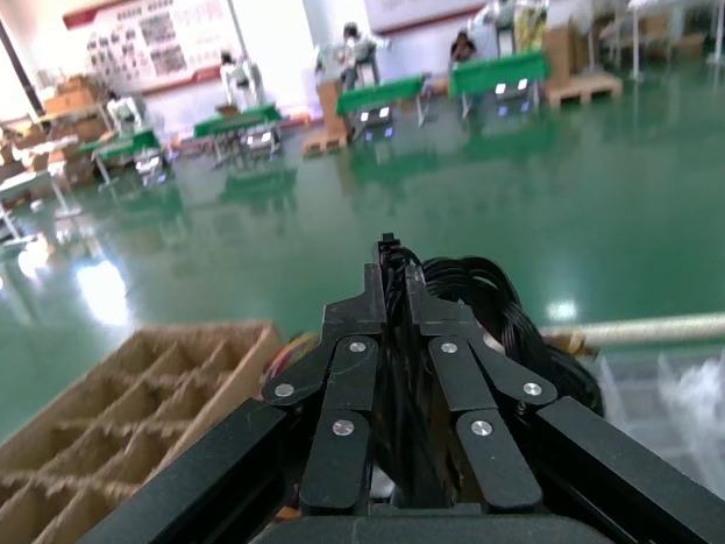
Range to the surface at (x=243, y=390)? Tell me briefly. The z-distance from the camera to the surface at (x=243, y=390) is 61.2 centimetres.
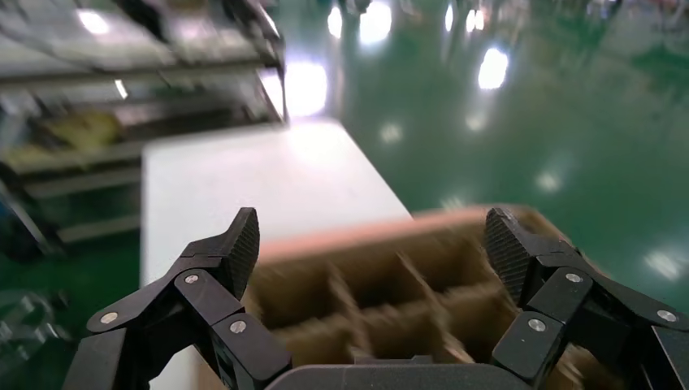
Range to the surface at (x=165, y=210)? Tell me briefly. The z-distance from the camera to the surface at (x=165, y=210) is 80.9 centimetres.
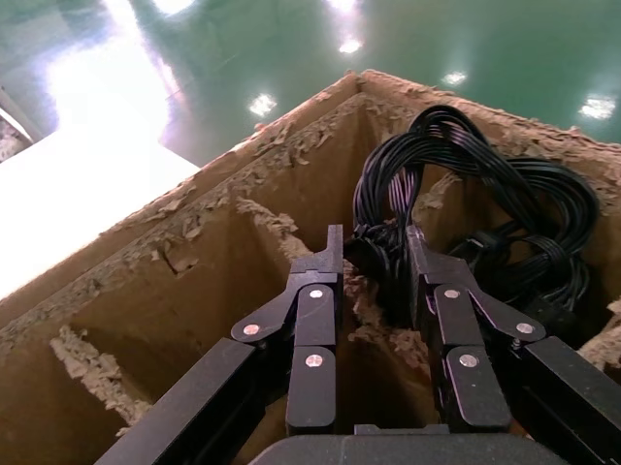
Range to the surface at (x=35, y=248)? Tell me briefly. The z-distance from the camera to the surface at (x=35, y=248) is 64.9 centimetres.
